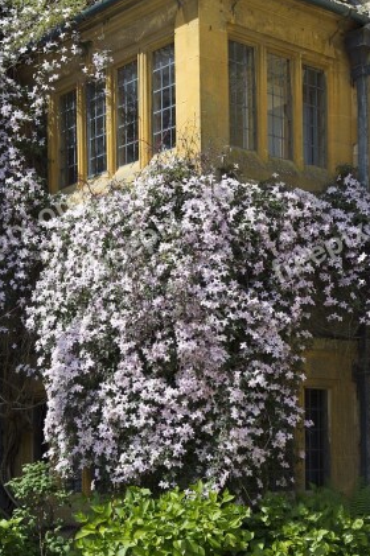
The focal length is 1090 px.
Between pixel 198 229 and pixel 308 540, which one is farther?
pixel 198 229

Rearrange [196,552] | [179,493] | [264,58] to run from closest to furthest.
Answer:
[196,552] → [179,493] → [264,58]

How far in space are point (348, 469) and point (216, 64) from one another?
464 cm

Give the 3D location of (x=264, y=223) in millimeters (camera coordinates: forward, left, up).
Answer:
(10867, -801, 543)

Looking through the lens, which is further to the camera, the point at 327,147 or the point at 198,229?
the point at 327,147

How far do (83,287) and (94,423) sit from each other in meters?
1.42

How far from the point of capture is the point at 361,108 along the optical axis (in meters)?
12.6

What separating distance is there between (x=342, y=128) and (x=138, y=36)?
2590 mm

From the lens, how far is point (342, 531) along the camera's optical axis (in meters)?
9.13

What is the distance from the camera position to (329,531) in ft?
29.4

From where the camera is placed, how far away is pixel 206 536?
27.3 feet

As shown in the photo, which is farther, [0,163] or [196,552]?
[0,163]

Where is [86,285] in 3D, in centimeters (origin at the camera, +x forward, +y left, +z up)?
(1118, 101, -8)

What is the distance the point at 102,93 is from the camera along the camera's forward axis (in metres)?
12.7

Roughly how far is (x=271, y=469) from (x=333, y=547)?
1.61m

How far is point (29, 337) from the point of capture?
12647 mm

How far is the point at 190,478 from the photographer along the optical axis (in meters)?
10.1

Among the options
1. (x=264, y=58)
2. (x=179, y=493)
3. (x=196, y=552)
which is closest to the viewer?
(x=196, y=552)

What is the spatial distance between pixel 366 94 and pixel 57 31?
3663 mm

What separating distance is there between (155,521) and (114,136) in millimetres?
5266

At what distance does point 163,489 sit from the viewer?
10.2 m

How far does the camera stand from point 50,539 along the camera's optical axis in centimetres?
1013

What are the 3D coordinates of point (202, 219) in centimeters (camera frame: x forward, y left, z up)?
(1060, -17, 57)
